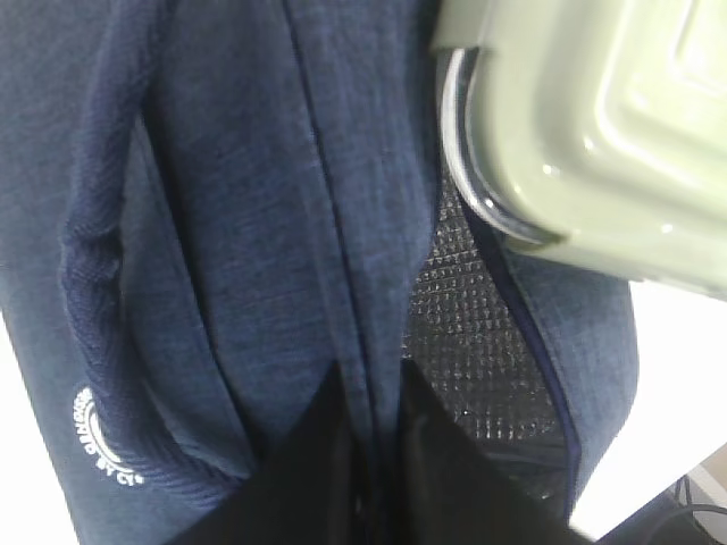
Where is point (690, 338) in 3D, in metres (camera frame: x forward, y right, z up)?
(0.369, 0.214, -0.055)

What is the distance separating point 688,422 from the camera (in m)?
0.371

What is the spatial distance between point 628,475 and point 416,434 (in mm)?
342

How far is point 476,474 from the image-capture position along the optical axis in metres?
0.077

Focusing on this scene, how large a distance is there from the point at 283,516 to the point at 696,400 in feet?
1.268

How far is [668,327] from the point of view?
36.7 cm

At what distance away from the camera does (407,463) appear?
81 mm

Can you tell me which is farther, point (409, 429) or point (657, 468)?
point (657, 468)

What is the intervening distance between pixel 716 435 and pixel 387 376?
37.5 centimetres

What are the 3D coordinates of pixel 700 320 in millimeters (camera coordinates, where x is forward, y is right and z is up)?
(370, 221, -44)

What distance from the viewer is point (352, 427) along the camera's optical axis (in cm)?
9.0

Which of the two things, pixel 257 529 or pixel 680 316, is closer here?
pixel 257 529

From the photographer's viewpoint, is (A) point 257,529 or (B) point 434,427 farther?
(B) point 434,427

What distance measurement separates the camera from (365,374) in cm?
9.4

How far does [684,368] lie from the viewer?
369mm

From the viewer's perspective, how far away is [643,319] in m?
0.364

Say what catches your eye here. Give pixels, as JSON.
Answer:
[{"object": "small round white logo", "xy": [105, 441]}, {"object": "loop handle", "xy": [97, 261]}, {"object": "lunch bag", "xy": [227, 226]}]
